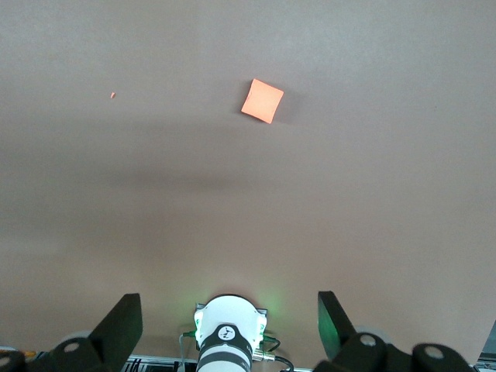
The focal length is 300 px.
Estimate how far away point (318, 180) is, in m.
0.652
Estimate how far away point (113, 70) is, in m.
0.594
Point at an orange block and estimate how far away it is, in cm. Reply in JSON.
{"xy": [264, 97], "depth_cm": 55.1}
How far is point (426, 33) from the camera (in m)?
0.543
